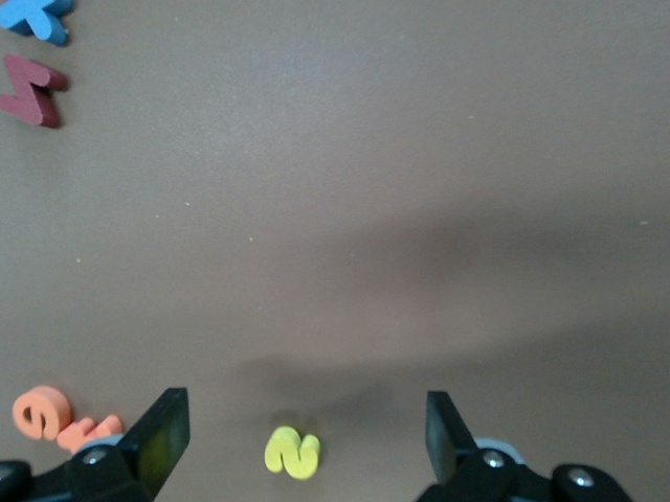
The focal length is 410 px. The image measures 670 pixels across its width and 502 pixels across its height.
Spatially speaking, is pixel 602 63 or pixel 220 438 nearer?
pixel 602 63

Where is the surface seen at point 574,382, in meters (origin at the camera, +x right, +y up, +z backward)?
(0.098, -0.054, -0.166)

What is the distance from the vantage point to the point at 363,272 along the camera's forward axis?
0.170 meters

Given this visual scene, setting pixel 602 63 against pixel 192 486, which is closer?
pixel 602 63

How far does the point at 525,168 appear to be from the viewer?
154mm

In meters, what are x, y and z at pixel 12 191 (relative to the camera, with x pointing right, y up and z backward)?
(-0.151, 0.028, -0.187)

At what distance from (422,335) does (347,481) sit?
8.2cm

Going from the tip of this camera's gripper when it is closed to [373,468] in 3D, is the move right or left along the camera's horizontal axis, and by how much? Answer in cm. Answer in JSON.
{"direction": "right", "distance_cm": 2.7}

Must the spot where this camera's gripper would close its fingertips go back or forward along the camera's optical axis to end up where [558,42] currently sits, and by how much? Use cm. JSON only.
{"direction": "back", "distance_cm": 2.0}

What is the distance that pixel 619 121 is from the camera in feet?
0.479

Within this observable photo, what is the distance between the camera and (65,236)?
18.7 centimetres

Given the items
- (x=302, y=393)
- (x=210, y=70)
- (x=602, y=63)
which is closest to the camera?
(x=602, y=63)

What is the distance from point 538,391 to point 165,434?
0.476ft

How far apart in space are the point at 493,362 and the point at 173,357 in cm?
14.5

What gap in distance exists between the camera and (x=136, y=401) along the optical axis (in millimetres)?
198

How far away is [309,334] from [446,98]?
112 mm

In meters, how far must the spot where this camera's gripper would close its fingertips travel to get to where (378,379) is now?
0.032

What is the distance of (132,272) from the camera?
7.31 inches

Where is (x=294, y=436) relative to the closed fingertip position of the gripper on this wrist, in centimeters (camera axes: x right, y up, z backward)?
(-0.9, -2.5, -2.2)

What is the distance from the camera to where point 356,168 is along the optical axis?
16.3 centimetres

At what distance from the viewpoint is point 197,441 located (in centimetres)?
19.8

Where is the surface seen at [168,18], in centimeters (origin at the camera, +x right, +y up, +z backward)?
(-6.9, 9.5, -16.3)

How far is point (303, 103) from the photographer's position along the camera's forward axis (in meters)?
0.161

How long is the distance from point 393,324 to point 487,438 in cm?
6.5

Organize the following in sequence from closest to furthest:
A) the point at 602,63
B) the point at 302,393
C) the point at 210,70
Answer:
the point at 602,63 → the point at 210,70 → the point at 302,393

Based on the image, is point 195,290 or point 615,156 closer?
point 615,156

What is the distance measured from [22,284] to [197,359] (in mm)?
94
